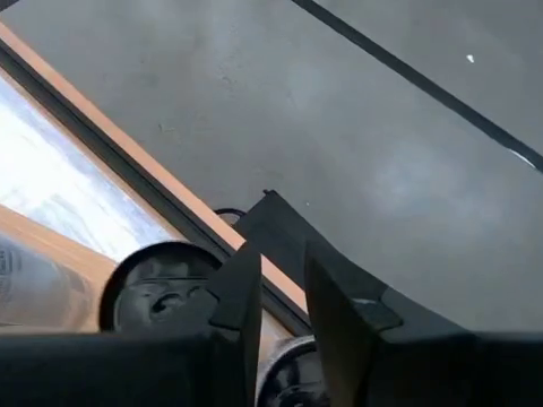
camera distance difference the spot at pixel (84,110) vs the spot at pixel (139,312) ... 23 cm
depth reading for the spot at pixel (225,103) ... 140 cm
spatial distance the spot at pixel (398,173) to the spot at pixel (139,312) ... 136 cm
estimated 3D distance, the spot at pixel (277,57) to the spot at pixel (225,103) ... 32 cm
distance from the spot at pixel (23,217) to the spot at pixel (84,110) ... 13 cm
